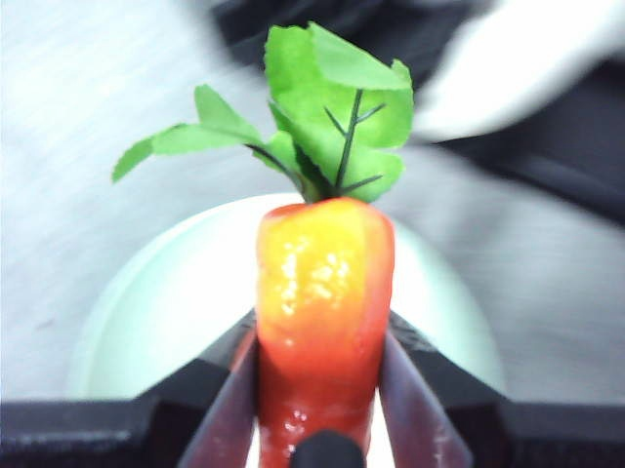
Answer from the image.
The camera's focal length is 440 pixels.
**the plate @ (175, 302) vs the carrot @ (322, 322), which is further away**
the plate

